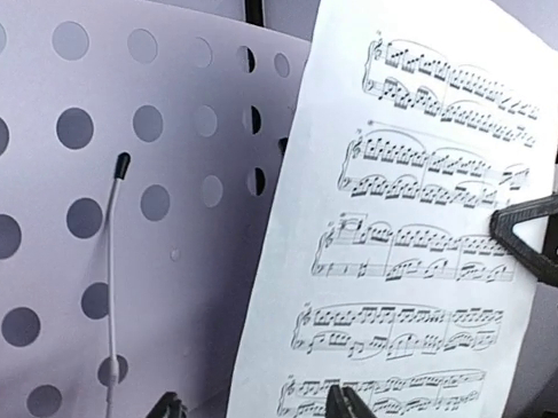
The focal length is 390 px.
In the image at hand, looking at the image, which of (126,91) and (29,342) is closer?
(29,342)

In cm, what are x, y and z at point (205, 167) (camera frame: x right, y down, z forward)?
(-4.3, -2.4, 22.6)

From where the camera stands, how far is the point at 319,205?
0.193 metres

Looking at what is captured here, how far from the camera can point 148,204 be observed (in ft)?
0.638

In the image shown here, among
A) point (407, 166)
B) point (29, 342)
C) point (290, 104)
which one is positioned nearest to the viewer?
point (29, 342)

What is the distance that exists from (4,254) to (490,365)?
30.3 cm

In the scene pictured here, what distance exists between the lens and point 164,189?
0.663 ft

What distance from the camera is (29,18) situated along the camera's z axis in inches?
5.23

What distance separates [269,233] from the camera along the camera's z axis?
0.187m

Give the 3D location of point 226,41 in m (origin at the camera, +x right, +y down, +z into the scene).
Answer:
(-0.033, -0.107, 0.235)

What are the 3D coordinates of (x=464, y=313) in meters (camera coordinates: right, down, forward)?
(0.121, 0.068, 0.231)

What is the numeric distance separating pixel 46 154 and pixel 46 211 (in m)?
0.025

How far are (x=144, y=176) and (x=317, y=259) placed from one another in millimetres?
98

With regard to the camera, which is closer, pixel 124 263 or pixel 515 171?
pixel 124 263

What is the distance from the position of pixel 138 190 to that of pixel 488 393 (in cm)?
27.6

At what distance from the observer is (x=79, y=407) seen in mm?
161

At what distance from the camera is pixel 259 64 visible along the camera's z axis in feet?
0.859

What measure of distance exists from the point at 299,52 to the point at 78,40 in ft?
0.621

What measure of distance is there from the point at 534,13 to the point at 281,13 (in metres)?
0.511

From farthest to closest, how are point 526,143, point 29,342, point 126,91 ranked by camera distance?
point 526,143 → point 126,91 → point 29,342

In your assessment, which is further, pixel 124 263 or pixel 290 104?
pixel 290 104

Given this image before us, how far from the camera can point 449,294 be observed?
0.226m

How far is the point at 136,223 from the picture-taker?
0.622ft
